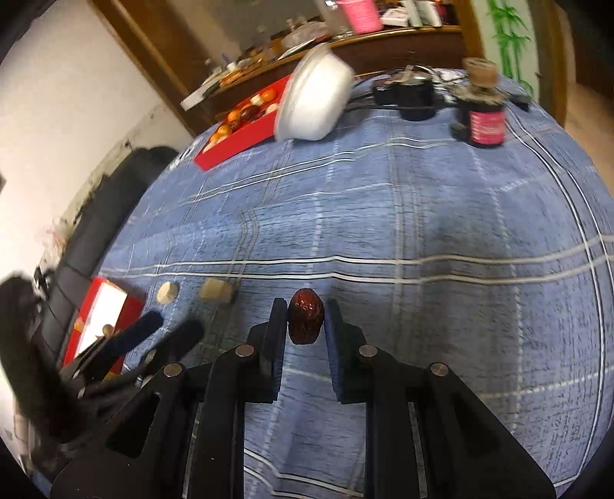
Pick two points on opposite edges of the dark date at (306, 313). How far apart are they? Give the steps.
True size ≈ 3.0 cm
Edges: (306, 288), (306, 344)
Size in pixels = 344 − 288 = 56 px
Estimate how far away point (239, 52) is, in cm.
72.8
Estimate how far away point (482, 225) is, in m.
0.134
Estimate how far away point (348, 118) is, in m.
0.301
